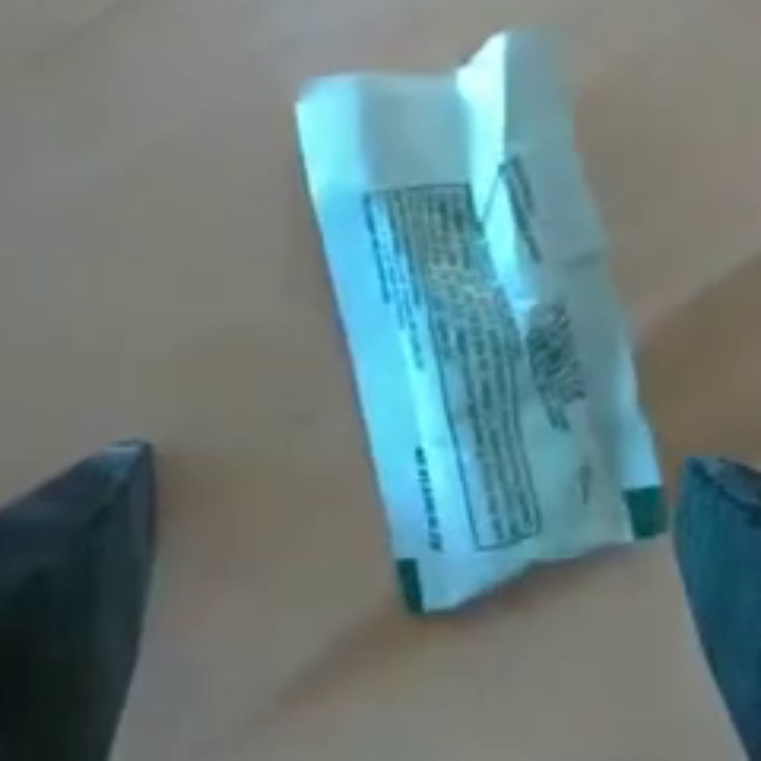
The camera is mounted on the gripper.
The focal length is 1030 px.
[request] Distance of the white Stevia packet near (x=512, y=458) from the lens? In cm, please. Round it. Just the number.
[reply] 11
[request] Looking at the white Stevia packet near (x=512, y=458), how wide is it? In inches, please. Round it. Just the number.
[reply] 1
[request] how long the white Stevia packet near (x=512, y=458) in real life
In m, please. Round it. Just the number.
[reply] 0.06
